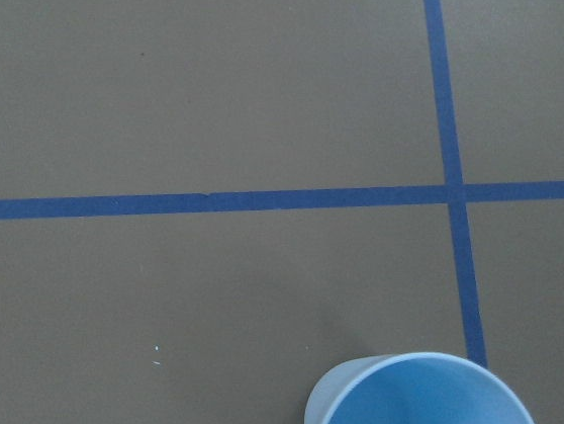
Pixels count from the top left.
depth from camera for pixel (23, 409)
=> ~22 cm
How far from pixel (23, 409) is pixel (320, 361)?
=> ~14 cm
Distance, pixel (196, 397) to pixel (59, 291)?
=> ~8 cm
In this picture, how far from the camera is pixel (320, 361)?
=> ~23 cm
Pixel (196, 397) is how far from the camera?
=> ~22 cm
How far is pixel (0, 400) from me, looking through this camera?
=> ~22 cm
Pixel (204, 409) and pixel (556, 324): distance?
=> ~19 cm
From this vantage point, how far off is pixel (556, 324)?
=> ~25 cm
